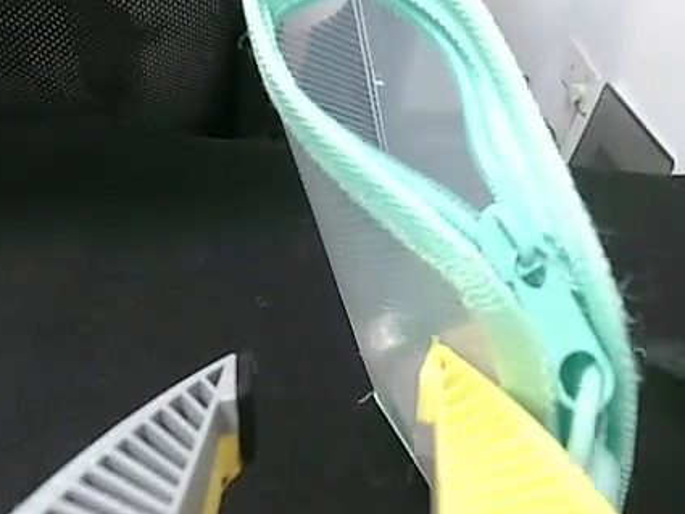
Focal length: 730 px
(1) I'm trying to tell which is farther from the camera, the spot at (137,289) or the spot at (576,132).
Solution: spot at (576,132)
(2) Give me the range from the camera to the spot at (397,215). [centimetres] Digits only.
Solution: 11.8
(3) What distance is the spot at (608,86) from the camera at in centimetres? Digits only.
Solution: 158.6
(4) camera to the spot at (179,295) distance pls
[centimetres] Digits only.
Solution: 36.5
